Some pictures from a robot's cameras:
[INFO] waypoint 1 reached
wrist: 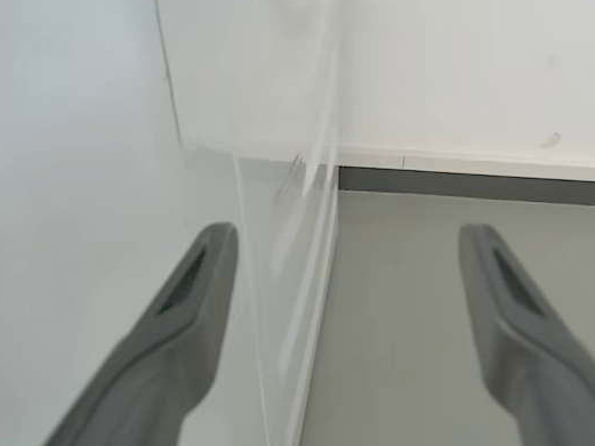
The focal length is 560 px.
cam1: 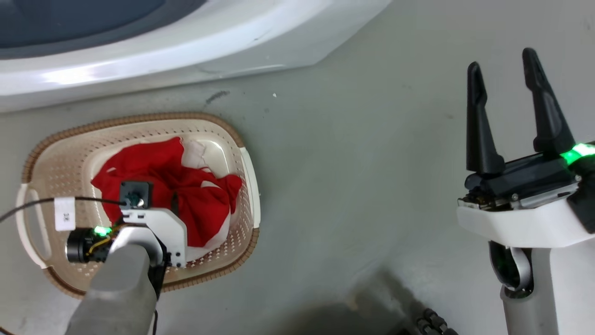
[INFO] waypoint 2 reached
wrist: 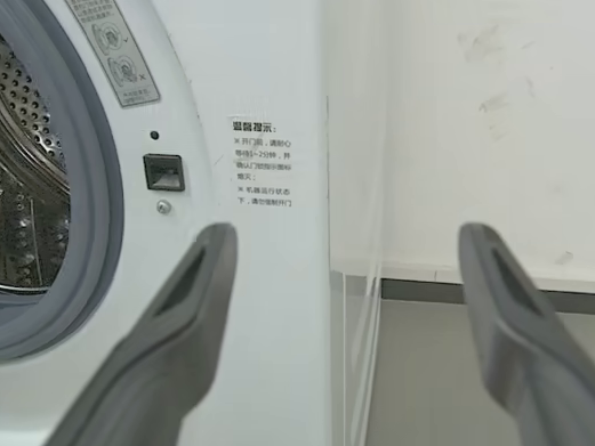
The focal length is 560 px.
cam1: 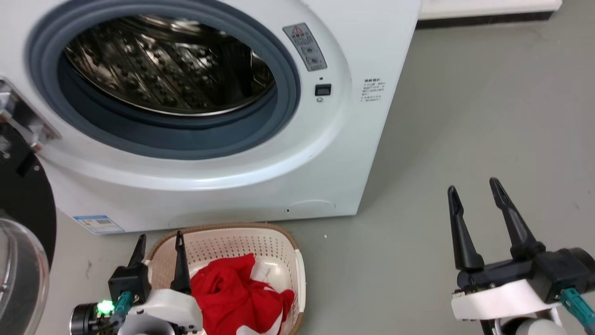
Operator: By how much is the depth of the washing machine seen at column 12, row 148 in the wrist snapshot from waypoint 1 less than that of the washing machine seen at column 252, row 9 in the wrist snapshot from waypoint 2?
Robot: 0.073 m
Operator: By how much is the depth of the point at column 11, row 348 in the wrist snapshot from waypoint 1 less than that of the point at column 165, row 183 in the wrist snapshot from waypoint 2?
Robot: 0.079 m
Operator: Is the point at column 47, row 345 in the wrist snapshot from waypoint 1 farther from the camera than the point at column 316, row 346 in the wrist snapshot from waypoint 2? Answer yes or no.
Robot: No
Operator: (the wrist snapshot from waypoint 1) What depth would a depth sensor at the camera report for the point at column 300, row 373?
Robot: 0.508 m
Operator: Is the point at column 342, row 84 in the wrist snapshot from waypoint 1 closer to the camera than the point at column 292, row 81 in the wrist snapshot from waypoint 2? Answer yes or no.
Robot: No
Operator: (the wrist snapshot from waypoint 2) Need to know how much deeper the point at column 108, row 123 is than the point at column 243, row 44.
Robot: 0.060 m
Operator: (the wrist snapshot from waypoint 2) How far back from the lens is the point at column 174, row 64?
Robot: 0.295 m
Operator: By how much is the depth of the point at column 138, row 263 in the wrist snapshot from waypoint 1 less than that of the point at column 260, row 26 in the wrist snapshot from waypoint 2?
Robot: 0.052 m
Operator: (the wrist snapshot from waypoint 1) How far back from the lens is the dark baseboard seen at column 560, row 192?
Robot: 0.811 m
